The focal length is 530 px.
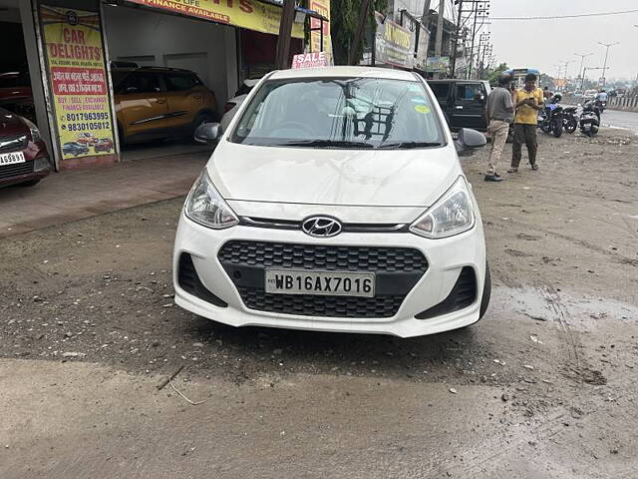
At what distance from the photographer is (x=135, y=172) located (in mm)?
8734

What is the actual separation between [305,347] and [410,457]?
1.02 meters

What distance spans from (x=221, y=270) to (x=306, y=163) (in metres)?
0.89

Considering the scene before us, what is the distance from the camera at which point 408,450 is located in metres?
2.30

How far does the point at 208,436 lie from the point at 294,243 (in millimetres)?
988

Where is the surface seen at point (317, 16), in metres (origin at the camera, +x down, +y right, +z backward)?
(-4.89, -0.03, -11.67)

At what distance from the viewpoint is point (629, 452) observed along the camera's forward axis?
2.31 m

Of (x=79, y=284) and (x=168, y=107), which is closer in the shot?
(x=79, y=284)

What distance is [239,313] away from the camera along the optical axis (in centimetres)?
288

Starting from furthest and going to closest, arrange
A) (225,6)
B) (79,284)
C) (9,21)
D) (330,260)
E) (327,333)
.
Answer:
1. (9,21)
2. (225,6)
3. (79,284)
4. (327,333)
5. (330,260)

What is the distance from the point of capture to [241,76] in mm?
14375

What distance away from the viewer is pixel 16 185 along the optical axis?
669 cm

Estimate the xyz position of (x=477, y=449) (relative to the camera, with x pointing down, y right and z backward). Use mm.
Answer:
(914, 688, -2314)

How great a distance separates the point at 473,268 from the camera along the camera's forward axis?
2.86 metres

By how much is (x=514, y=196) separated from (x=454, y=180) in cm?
511

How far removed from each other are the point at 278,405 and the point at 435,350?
1.05m

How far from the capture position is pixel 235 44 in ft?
45.9

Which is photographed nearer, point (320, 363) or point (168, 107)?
point (320, 363)

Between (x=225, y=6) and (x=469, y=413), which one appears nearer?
(x=469, y=413)

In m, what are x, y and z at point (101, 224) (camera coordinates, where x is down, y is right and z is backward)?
(-0.16, -2.32, -5.66)

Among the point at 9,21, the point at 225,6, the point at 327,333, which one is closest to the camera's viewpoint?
the point at 327,333

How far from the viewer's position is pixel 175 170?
914cm

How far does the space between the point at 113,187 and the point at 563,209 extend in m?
6.15
